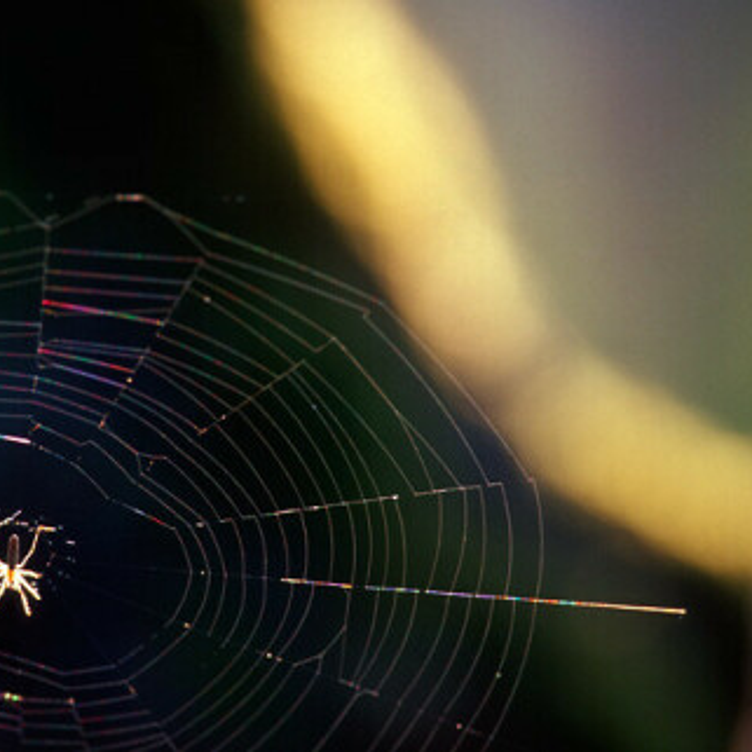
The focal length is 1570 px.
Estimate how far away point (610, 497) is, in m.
0.236
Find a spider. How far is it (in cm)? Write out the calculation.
Location: (5, 568)
Edge pixels: (5, 521), (24, 614)
Size in the image = sqrt((24 - 5)^2 + (614 - 521)^2) = 95 px
Real size: about 1.7 cm
Distance from the camera = focal length * real size / size in the image = 1570 * 1.7 / 95 = 28.1 cm
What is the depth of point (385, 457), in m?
0.242
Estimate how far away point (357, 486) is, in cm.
24.5
